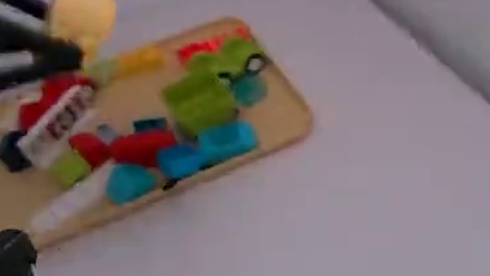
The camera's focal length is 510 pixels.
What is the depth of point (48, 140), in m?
0.56
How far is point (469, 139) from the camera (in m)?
0.49
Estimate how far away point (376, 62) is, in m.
0.61
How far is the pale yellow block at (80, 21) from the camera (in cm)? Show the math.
True size: about 3.3 cm
Opposite edges: (49, 12), (110, 31)
Apparent size = sqrt((110 - 49)^2 + (31 - 12)^2) = 64 px
Depth = focal length * true size / apparent size = 510 * 3.3 / 64 = 26.3 cm
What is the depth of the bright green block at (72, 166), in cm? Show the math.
True size: about 3.3 cm
Opposite edges: (58, 181), (82, 157)
Apparent size = sqrt((82 - 58)^2 + (181 - 157)^2) = 34 px
Depth = focal length * true size / apparent size = 510 * 3.3 / 34 = 49.5 cm
